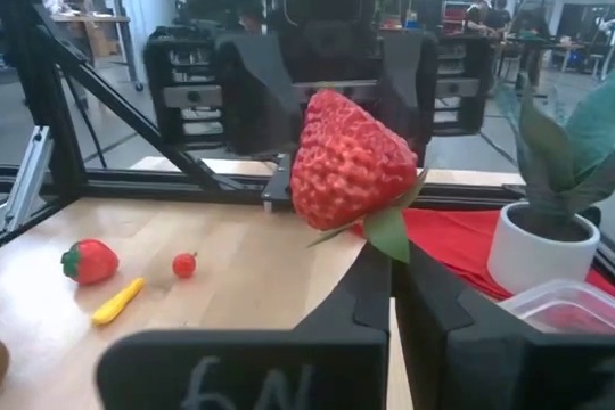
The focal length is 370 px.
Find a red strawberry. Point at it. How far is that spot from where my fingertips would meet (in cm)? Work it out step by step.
Where the fingertips would meet: pixel (387, 264), depth ≈ 10.9 cm
Red strawberry: pixel (354, 166), depth ≈ 8.4 cm
Forward = object depth - fingertip depth = 8.4 - 10.9 = -2.5 cm
Right of the fingertips ≈ -1.0 cm
Down from the fingertips ≈ -2.6 cm
Straight-line distance = √(forward² + right² + down²) = √((-2.5)² + (-1.0)² + (-2.6)²) = 3.7 cm
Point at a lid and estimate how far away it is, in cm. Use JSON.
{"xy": [564, 306], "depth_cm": 31.2}
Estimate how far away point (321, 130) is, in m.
0.10
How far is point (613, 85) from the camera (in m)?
0.39
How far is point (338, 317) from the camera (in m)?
0.06
